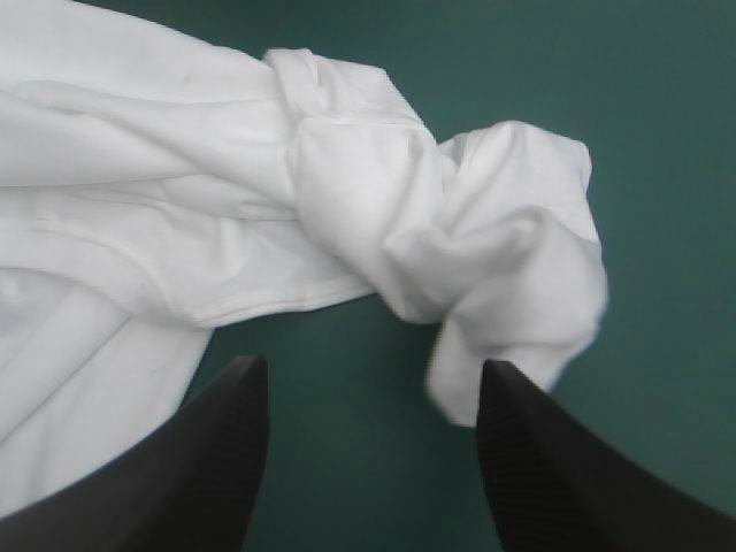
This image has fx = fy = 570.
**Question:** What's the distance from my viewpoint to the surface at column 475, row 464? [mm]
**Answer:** 235 mm

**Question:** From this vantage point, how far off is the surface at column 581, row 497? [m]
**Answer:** 0.072 m

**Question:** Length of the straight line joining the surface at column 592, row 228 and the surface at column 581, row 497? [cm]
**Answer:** 16.2 cm

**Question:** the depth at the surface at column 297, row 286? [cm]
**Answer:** 24.3 cm

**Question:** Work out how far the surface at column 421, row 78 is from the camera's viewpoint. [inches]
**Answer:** 9.6 in

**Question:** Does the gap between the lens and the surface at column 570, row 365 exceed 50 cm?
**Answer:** No

